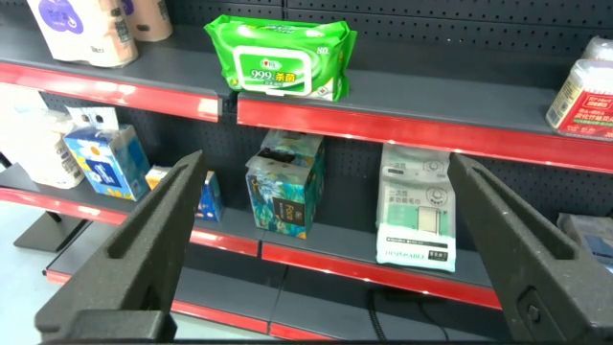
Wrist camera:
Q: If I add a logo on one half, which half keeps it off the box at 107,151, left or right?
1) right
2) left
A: 1)
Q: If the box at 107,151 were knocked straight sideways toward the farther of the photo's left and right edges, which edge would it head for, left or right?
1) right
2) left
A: 1)
